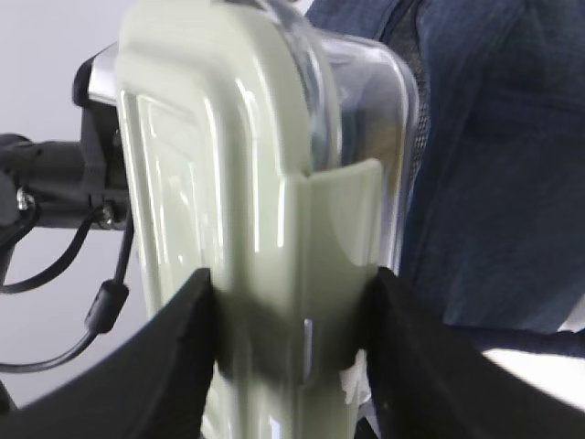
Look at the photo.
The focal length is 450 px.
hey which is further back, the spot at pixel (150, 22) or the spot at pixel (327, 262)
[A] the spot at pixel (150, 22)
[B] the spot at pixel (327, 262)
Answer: A
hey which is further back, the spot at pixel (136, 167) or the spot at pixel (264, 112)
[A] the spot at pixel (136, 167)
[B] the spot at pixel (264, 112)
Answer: A
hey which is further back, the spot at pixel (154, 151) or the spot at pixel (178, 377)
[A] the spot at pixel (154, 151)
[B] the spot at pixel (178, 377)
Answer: A
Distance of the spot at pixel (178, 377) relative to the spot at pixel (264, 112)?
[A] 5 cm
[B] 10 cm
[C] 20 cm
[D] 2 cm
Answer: A
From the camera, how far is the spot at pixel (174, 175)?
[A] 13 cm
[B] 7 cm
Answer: A
